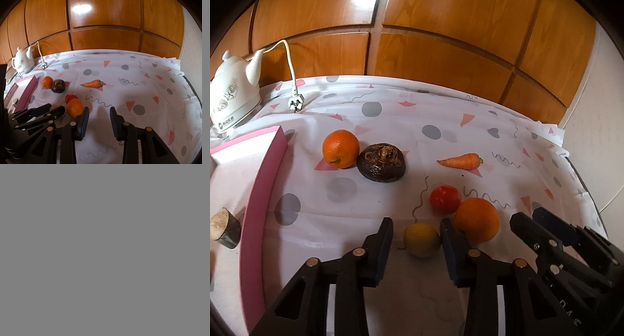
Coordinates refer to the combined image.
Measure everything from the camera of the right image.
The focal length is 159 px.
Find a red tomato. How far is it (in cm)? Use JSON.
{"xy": [444, 199], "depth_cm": 13.6}
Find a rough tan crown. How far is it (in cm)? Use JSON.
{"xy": [384, 155], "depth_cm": 14.4}
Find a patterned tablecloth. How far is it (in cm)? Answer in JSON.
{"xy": [391, 119], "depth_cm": 22.8}
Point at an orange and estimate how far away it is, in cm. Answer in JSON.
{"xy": [341, 148], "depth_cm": 13.2}
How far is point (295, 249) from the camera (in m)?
0.087
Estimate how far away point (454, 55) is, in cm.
28.7
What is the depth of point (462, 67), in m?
0.312
